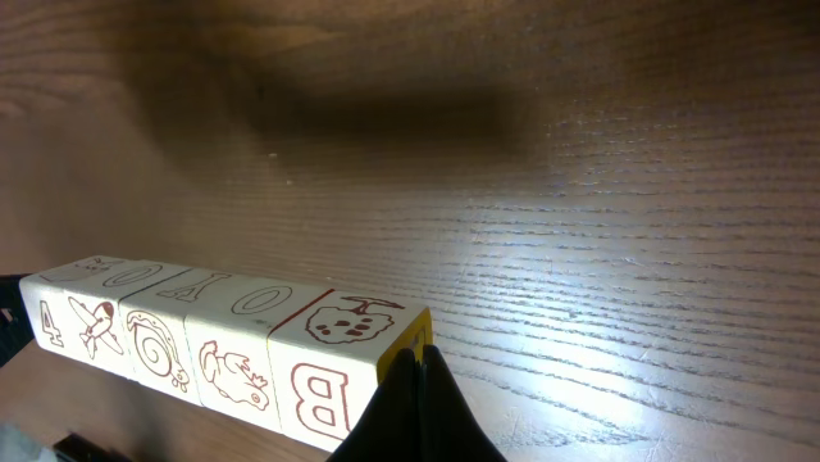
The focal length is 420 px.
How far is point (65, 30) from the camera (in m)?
0.289
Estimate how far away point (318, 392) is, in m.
0.101
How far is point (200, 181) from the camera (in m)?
0.262
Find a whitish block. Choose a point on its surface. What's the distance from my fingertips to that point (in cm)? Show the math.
Where the fingertips would meet: at (405, 382), depth ≈ 9.5 cm
Whitish block: at (335, 347), depth ≈ 9.8 cm
Forward = object depth - fingertip depth = 9.8 - 9.5 = 0.3 cm
Right of the fingertips ≈ -1.7 cm
Down from the fingertips ≈ -0.7 cm
Distance = √(forward² + right² + down²) = √(0.3² + (-1.7)² + (-0.7)²) = 1.9 cm
